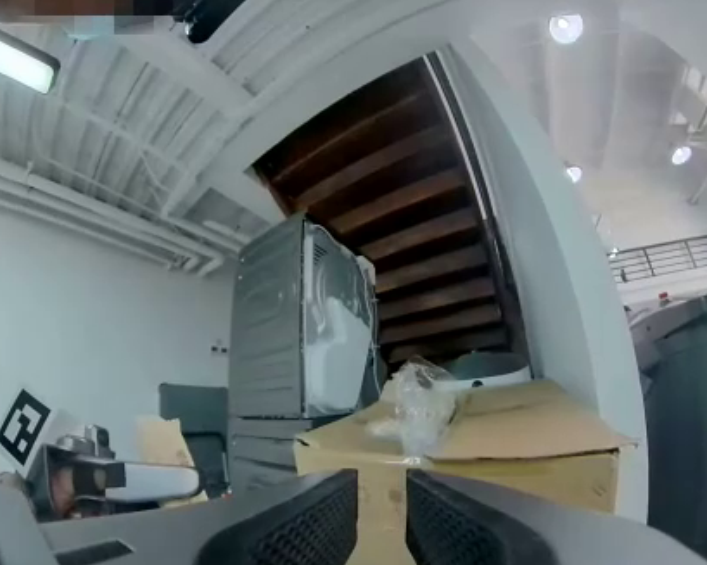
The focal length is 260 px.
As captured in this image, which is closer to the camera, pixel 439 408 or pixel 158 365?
pixel 439 408

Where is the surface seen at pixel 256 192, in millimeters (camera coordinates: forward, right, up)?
(1860, -690, 652)

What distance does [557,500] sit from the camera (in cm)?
17.2

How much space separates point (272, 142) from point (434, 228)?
1.154 metres

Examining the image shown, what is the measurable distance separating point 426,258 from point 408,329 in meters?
0.694

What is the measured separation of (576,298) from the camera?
428 millimetres

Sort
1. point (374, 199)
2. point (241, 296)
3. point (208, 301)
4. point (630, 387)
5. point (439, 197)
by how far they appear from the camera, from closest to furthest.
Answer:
point (630, 387), point (241, 296), point (439, 197), point (374, 199), point (208, 301)

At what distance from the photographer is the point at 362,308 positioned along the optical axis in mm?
1238

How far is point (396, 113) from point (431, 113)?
0.198 meters

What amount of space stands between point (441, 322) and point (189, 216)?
89.86 inches

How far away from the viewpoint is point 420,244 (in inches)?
71.29

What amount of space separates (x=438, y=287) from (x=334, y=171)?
1.158 metres

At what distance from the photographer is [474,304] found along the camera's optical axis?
198.1 cm

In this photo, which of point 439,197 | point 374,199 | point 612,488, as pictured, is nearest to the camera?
point 612,488

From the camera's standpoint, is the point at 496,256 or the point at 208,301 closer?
the point at 496,256

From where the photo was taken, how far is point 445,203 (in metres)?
1.655

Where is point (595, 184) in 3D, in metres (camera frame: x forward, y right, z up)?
(3.323, 3.928, 1.889)

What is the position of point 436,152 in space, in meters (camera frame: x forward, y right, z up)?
(1.488, 0.471, 0.791)

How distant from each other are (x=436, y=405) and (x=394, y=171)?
4.974 ft

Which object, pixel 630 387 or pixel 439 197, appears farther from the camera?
pixel 439 197

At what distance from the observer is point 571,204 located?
499mm

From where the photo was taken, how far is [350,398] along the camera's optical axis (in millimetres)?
929

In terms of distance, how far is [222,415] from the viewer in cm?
203.8
